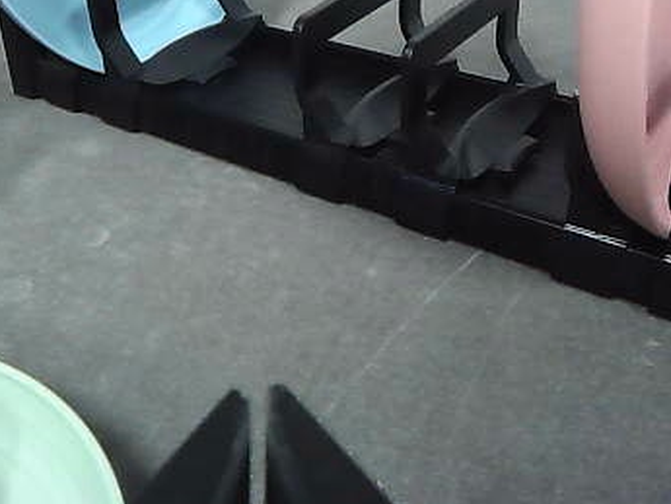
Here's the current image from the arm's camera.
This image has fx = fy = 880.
Relative to the camera, point (232, 148) is deeper than point (174, 300) by 7.9cm.
By my estimate, point (39, 487) is 24.9cm from the camera.
The depth of point (107, 501) is 22.9cm.
In camera coordinates, point (473, 460) has a depth of 27.6cm.
From the lens, point (654, 325) is about 32.9cm away.
The camera is separated from point (100, 209) by 38.5cm.
The distance separating point (473, 460) and point (100, 209) is roughly 20.0cm.
distance from point (654, 325) to point (107, 501) is roughly 20.3cm
